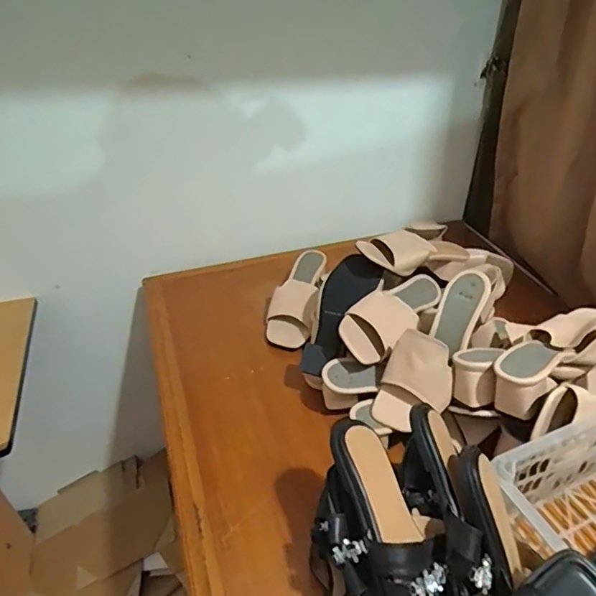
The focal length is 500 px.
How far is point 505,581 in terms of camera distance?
45.4 cm

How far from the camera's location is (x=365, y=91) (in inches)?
40.75

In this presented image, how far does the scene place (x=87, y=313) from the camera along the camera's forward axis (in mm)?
1117

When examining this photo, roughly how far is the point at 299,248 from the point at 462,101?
0.49 meters

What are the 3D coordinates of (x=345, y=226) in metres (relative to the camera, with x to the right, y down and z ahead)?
(0.115, -0.175, 1.210)

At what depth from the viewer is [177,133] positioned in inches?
34.87

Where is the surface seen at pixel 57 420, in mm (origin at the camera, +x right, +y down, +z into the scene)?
(-638, 324, 1311)

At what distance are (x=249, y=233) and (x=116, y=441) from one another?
742 mm

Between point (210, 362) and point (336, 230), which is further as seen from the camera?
point (336, 230)

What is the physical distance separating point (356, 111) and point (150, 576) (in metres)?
1.15

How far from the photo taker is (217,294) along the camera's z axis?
1.00m

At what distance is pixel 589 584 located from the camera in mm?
411

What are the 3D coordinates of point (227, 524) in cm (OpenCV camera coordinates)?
(-8.6, 27.9, 60.9)

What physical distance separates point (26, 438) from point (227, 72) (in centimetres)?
105.0

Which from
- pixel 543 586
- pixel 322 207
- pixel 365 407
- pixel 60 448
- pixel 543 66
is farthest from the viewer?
pixel 60 448

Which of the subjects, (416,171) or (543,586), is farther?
(416,171)

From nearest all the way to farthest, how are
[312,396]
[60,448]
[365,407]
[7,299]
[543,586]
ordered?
[543,586]
[365,407]
[312,396]
[7,299]
[60,448]

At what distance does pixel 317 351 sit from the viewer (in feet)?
2.64

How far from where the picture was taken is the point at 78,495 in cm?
141.0

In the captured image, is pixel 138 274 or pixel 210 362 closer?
pixel 210 362

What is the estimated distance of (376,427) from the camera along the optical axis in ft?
2.19

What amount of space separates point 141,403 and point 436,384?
960mm

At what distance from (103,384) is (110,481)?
330 mm
